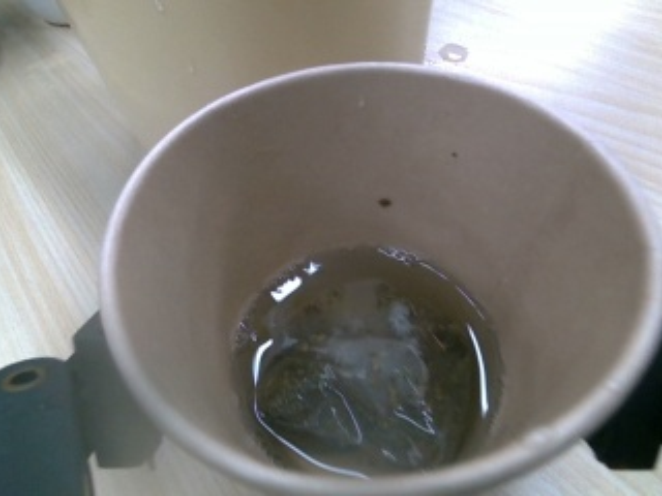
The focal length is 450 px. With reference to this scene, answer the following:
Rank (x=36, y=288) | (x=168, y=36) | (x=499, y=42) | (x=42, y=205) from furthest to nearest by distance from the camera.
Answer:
1. (x=499, y=42)
2. (x=42, y=205)
3. (x=36, y=288)
4. (x=168, y=36)

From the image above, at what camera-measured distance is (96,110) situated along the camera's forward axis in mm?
230

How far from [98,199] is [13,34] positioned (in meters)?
0.203

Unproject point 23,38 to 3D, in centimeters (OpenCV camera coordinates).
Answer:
(-20.6, -14.1, 29.1)

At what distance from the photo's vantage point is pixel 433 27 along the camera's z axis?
255 mm

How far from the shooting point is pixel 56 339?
14.6cm

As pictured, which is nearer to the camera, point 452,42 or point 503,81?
point 503,81

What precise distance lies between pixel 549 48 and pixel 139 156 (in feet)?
0.690

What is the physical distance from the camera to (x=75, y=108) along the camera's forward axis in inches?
9.15

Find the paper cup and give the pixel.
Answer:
[381, 280]

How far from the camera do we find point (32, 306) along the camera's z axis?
15.4cm

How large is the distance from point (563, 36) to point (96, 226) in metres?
0.248

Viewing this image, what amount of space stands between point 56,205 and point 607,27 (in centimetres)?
28.5

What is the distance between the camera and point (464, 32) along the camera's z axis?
24.9cm

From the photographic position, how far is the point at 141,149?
0.206 metres

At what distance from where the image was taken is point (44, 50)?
27.8 centimetres

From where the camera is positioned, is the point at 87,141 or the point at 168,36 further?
the point at 87,141

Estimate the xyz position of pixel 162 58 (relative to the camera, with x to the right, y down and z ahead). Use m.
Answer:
(-0.055, -0.061, 0.143)
